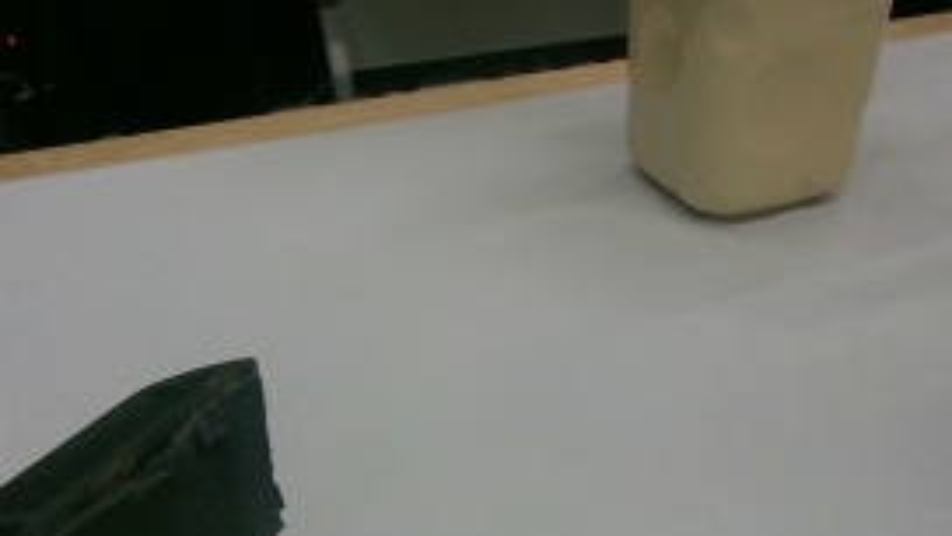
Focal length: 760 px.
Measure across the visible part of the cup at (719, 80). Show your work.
Actual span ≈ 9.9 cm
Opposite edges: (628, 80), (873, 80)
Span in the image = 873 − 628 = 245 px
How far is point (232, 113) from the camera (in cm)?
159.5
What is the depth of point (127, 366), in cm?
25.1
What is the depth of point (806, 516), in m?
0.199
